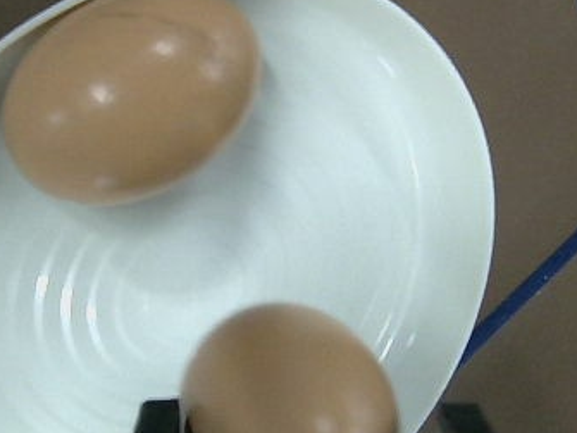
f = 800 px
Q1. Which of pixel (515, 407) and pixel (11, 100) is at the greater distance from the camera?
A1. pixel (515, 407)

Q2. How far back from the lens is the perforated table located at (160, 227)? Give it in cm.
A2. Not in view.

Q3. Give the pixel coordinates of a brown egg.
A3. (290, 418)

